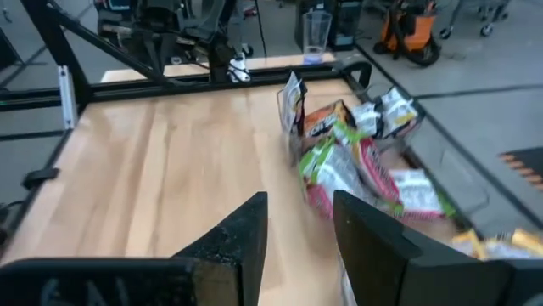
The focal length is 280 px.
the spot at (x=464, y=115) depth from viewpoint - 210.1 cm
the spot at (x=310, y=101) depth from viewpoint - 72.5 cm
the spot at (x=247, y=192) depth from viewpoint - 50.0 cm
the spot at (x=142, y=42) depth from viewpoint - 52.1 cm
